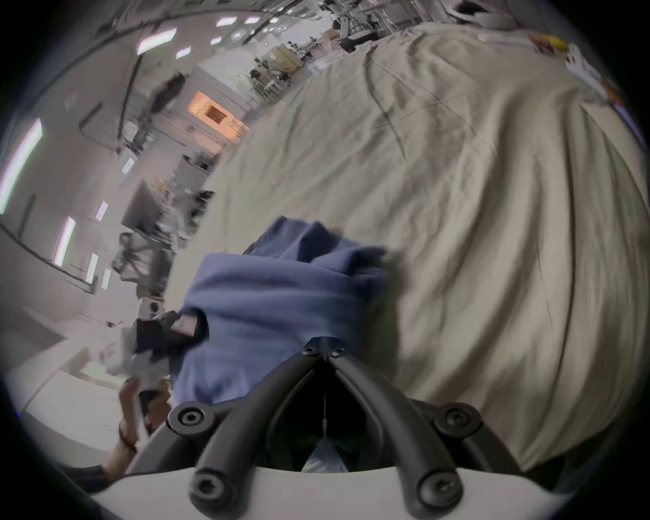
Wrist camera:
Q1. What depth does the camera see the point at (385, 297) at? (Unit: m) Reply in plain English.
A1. The image puts the point at (385, 297) at a depth of 0.136 m.

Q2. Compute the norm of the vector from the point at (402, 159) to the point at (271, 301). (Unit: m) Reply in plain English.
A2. The Euclidean distance from the point at (402, 159) to the point at (271, 301) measures 0.177 m.

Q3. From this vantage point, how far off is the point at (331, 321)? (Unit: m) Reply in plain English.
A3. From the viewpoint of this photo, the point at (331, 321) is 0.125 m away.

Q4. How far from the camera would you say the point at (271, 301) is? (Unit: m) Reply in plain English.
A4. As far as I can tell, the point at (271, 301) is 0.141 m from the camera.

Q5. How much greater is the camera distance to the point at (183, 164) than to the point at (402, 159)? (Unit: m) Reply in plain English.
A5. Compared with the point at (402, 159), the point at (183, 164) is farther from the lens by 1.864 m.

